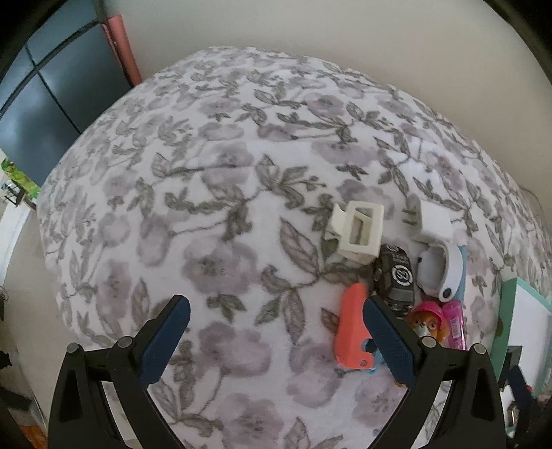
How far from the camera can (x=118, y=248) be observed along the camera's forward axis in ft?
0.659

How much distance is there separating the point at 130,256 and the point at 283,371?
195 millimetres

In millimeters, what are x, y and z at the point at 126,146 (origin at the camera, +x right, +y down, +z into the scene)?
(-254, -154, 271)

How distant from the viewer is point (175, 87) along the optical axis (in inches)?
13.34

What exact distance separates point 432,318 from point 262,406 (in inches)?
6.31

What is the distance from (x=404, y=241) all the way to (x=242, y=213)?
16.9cm

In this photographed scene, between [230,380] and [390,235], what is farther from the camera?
[390,235]

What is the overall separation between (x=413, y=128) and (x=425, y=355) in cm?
34.1

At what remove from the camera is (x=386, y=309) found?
0.298 ft

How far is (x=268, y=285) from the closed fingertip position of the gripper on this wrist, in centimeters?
5.1

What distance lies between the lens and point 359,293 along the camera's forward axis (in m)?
0.154

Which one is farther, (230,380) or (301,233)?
(301,233)

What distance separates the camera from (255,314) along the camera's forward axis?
0.172 m

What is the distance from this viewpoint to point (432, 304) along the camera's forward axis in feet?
0.444

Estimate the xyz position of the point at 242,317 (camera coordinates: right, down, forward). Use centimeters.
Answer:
(-2.8, 6.8, 17.1)

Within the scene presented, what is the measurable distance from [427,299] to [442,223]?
7.8 cm

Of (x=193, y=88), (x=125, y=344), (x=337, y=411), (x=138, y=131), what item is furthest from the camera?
(x=193, y=88)

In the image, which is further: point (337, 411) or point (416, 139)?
point (416, 139)

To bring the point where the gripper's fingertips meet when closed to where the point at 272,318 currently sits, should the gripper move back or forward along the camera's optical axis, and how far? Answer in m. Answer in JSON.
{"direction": "forward", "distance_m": 0.040}

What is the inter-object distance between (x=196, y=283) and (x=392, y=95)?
0.447 metres

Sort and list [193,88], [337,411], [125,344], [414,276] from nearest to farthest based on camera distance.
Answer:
[125,344], [337,411], [414,276], [193,88]

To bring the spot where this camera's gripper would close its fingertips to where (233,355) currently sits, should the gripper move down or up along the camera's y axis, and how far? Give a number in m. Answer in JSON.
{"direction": "down", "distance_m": 0.066}

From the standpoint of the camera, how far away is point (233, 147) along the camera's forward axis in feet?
0.764

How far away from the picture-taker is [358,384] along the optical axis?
14.2 cm

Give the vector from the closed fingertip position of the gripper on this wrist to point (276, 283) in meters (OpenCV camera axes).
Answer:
(0.002, 0.005, 0.051)

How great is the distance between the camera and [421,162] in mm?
216

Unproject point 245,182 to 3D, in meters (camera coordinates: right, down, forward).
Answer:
(-0.032, -0.059, 0.221)
